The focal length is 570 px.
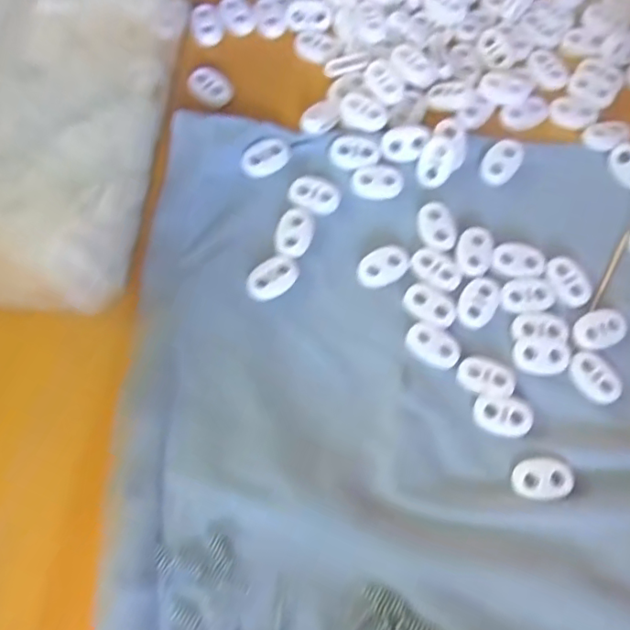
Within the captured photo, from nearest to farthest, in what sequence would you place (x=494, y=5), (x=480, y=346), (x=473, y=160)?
(x=480, y=346)
(x=473, y=160)
(x=494, y=5)

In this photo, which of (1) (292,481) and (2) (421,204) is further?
(2) (421,204)

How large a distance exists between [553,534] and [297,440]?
0.100 m

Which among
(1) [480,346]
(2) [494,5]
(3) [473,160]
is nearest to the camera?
(1) [480,346]

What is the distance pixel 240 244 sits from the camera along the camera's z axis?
0.805 ft

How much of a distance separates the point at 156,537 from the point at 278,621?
0.054 metres

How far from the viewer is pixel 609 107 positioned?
0.269 meters

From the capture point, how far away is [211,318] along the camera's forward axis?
0.772 feet

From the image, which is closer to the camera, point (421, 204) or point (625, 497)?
point (625, 497)

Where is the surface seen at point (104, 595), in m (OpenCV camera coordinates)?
(-0.075, 0.100, 0.202)

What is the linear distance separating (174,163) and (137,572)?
16.8 centimetres

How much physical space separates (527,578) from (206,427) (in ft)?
0.426

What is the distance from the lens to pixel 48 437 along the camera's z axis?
0.224 metres

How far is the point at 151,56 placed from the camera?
0.868 ft

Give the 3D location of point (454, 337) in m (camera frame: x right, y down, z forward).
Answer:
(0.057, 0.009, 0.233)

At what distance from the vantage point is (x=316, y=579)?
0.207 meters

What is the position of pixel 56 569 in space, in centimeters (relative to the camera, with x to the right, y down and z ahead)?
(-9.6, 9.4, 21.1)

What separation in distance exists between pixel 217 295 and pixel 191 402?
0.046 metres

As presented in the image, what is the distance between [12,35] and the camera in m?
0.261

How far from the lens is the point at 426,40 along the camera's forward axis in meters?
0.272

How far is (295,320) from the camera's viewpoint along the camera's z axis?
0.237 meters

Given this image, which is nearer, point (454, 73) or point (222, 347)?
point (222, 347)
